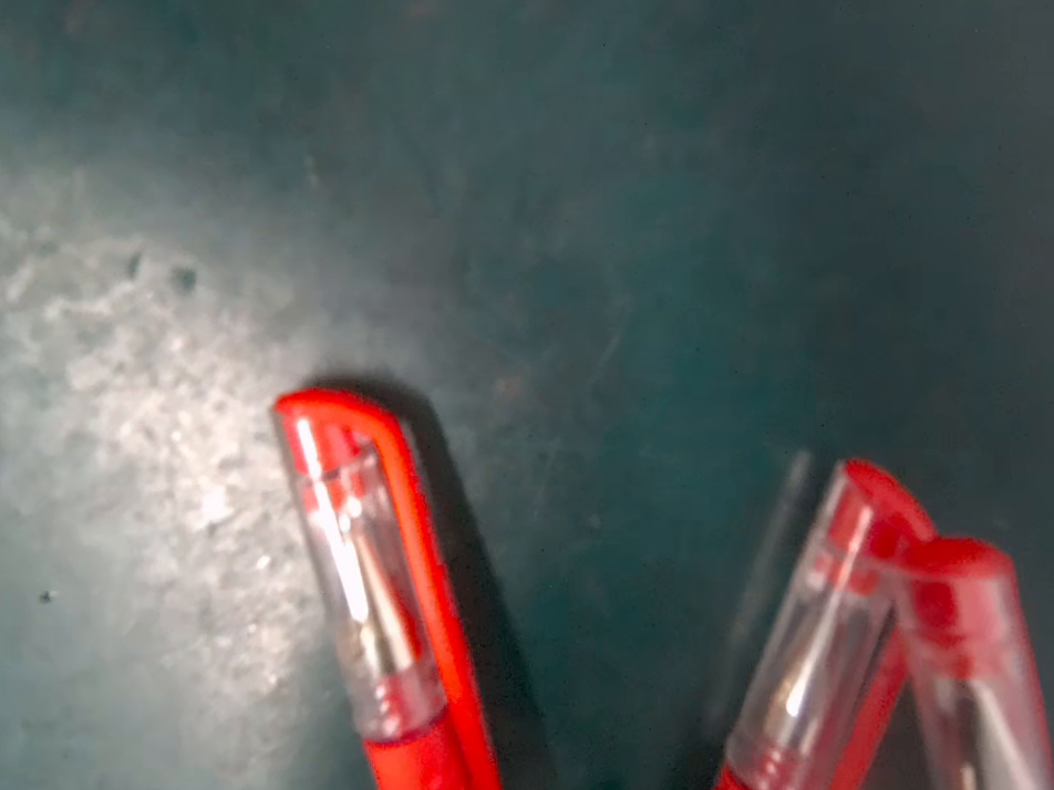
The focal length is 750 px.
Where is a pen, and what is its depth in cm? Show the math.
Position in the image: (347, 445)
Opposite edges: (374, 780), (492, 749)
Apparent size = sqrt((492 - 374)^2 + (780 - 749)^2) = 122 px
Actual size: about 1.4 cm
Depth = focal length * actual size / apparent size = 750 * 1.4 / 122 = 8.6 cm
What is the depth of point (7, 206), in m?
0.08
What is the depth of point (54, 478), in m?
0.09
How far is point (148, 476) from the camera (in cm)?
8.8
